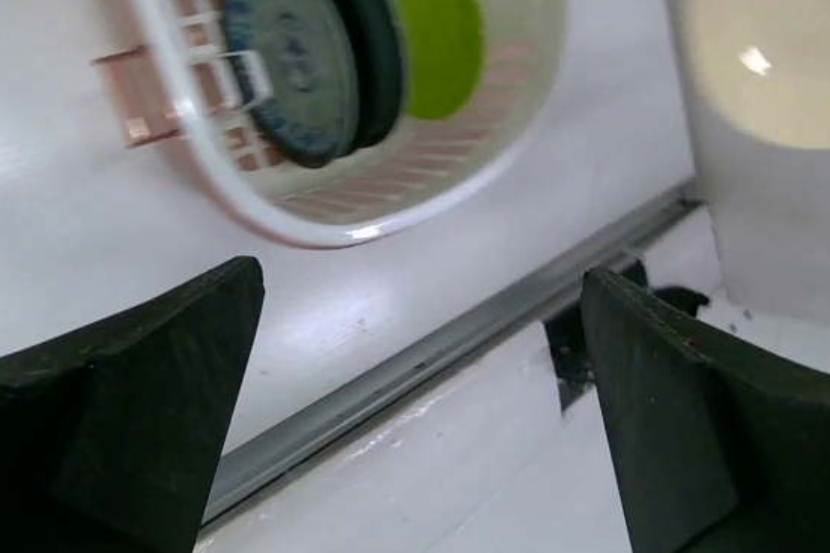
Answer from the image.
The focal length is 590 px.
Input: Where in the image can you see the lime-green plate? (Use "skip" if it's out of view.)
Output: 426,17
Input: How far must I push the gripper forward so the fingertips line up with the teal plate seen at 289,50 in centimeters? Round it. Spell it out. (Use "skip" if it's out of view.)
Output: Twenty-four centimetres
